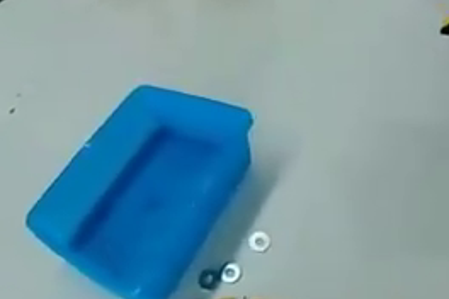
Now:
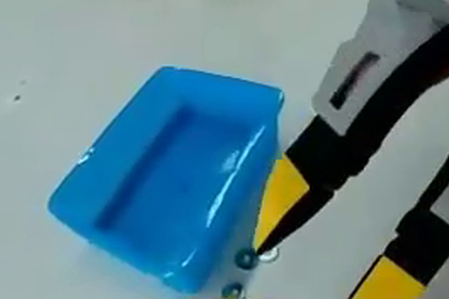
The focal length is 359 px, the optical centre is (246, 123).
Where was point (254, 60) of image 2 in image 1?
[237, 76]
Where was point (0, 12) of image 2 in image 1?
[0, 24]
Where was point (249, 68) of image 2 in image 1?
[231, 85]
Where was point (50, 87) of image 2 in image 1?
[42, 101]
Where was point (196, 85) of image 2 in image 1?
[171, 105]
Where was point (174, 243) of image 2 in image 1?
[143, 263]
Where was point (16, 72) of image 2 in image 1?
[12, 84]
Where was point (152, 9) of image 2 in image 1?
[144, 22]
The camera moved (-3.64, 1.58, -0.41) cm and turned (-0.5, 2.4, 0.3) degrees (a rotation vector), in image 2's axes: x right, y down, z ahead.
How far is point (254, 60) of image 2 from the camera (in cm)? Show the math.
Same point in image 1: (237, 76)
Lens distortion: small
Corrected for the turn = (237, 76) rotated by (0.5, -2.4, -0.3) degrees = (222, 73)
Parallax in x = 222 - 254 = -32 px
Pixels from centre = 222 - 246 = -24 px
Depth = (focal length * move right - pixels from centre * move ahead) / parallax = (359 * (-3.64) - (-24) * (-0.41)) / (-32) = (-1306.76 - 9.84) / (-32) = -1316.6 / (-32) = 41.1 cm
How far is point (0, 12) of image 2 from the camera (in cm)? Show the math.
Same point in image 1: (0, 24)
Lens distortion: too large to triangulate
Depth: about 66.3 cm
